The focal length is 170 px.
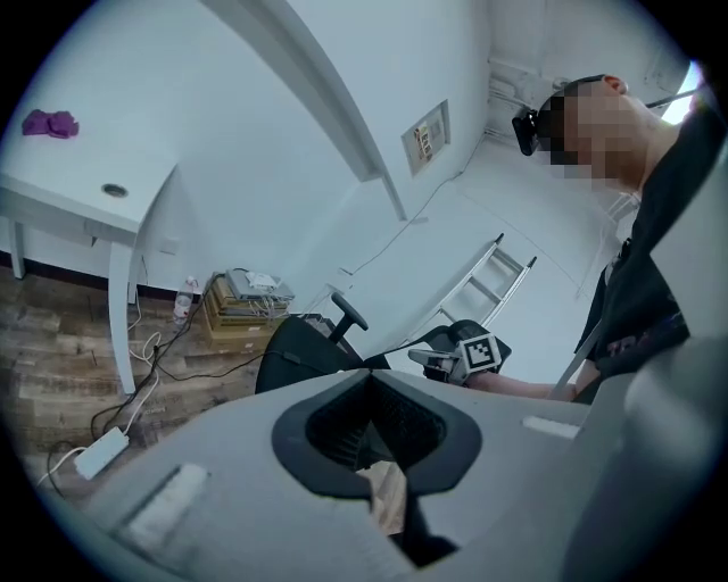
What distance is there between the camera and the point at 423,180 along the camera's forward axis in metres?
1.362

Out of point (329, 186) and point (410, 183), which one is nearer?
point (329, 186)

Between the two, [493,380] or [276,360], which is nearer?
[493,380]

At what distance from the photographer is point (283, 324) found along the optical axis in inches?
24.89

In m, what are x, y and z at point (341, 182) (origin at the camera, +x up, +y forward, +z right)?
(0.689, 1.041, -0.161)

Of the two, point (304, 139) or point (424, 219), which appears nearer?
point (304, 139)

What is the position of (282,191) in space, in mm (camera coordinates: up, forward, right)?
(522, 830, -461)

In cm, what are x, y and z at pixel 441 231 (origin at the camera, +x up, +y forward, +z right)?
(53.1, 156.0, 73.8)

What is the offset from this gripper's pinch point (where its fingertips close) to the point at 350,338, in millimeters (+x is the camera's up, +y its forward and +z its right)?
(-494, 1634, -165)

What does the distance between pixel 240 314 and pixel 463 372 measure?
40.85 inches

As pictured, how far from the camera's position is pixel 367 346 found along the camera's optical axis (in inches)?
65.72

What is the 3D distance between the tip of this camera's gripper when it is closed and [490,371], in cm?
33.1

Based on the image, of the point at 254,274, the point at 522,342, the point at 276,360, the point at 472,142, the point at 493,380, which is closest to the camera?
the point at 493,380

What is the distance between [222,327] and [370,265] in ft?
4.420

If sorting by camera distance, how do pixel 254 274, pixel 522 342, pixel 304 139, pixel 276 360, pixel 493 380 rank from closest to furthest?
pixel 493 380 → pixel 276 360 → pixel 304 139 → pixel 254 274 → pixel 522 342

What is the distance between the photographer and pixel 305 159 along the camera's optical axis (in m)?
0.781

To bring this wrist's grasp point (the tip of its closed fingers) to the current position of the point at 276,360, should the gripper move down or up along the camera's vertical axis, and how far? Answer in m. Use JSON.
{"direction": "down", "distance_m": 0.179}

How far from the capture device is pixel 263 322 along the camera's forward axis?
983mm

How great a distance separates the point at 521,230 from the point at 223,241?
236.3 cm

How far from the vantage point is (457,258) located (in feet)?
4.835

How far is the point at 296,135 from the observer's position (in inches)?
25.77

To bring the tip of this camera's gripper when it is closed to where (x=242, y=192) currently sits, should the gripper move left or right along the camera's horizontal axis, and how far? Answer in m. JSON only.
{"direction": "left", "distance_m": 0.617}

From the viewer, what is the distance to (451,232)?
153.0 centimetres

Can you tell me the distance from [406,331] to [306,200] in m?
1.332

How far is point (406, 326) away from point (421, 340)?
65.2 centimetres

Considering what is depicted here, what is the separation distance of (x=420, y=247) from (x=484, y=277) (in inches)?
25.88

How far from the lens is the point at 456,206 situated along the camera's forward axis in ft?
5.075
